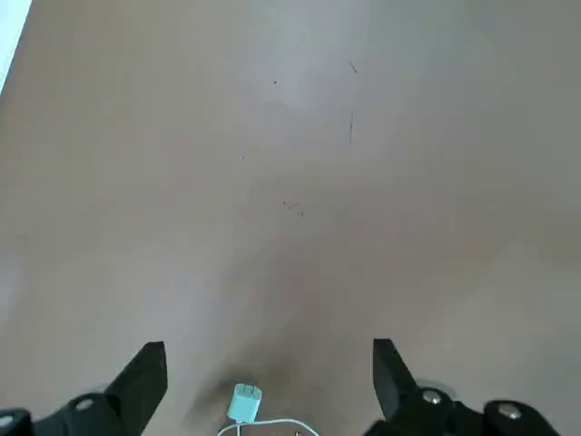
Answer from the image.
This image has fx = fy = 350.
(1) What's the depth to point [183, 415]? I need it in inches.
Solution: 21.9
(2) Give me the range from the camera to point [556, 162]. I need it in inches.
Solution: 18.3
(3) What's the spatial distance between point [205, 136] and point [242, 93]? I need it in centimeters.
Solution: 7.4
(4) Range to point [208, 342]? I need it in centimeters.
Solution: 52.6
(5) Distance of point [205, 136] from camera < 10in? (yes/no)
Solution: no
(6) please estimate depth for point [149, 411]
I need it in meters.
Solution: 0.122
